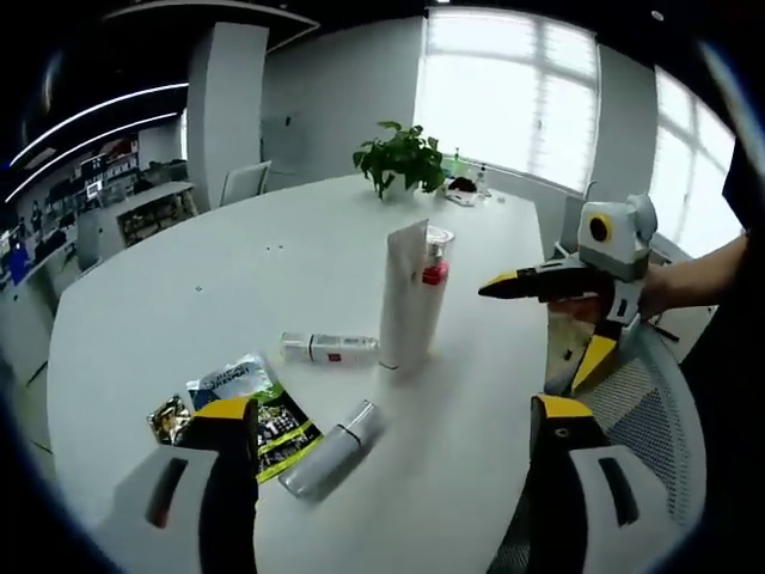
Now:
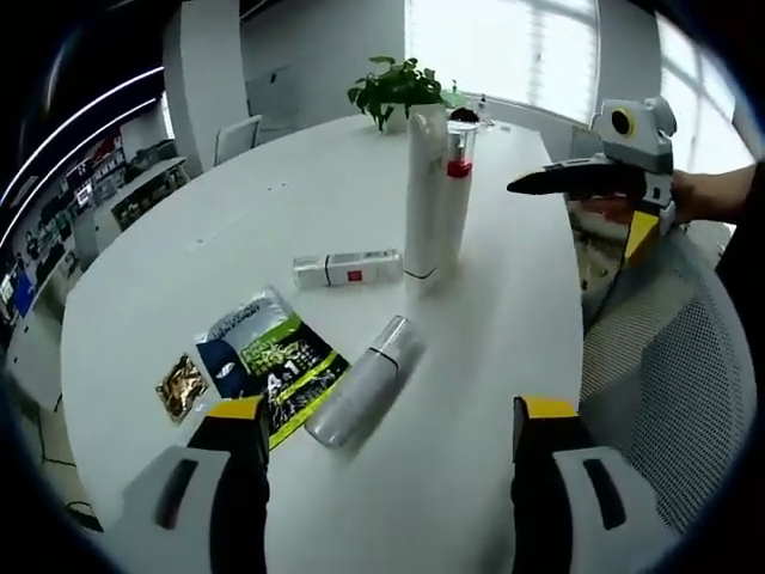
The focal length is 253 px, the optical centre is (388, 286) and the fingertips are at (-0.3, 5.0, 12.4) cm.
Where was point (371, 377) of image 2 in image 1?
[337, 448]
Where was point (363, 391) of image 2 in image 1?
[330, 458]
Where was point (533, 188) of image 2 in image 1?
[504, 292]
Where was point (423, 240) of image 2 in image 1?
[396, 339]
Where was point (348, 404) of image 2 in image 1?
[316, 466]
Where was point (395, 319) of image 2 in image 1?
[363, 403]
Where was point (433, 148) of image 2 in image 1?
[408, 266]
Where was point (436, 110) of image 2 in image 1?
[414, 231]
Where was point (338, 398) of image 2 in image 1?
[308, 460]
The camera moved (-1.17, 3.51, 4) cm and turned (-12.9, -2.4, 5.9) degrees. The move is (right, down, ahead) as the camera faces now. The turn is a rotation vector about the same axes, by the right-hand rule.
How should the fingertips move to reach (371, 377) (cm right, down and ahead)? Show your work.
Same point in image 1: (337, 448)
Lens distortion: too large to triangulate
Depth ≈ 17.9 cm
Right of the camera ≈ -1.2 cm
Down from the camera ≈ 6.8 cm
From the fingertips = (right, down, depth) - fingertips = (-1.2, 6.8, 17.9) - (-0.3, 5.0, 12.4) = (-0.9, 1.8, 5.5) cm
Between the fingers? no
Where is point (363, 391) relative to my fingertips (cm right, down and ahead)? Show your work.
Same point in image 1: (330, 458)
Lens distortion: too large to triangulate
Depth ≈ 17.2 cm
Right of the camera ≈ -1.7 cm
Down from the camera ≈ 7.7 cm
From the fingertips = (right, down, depth) - fingertips = (-1.7, 7.7, 17.2) - (-0.3, 5.0, 12.4) = (-1.4, 2.7, 4.8) cm
Between the fingers? no
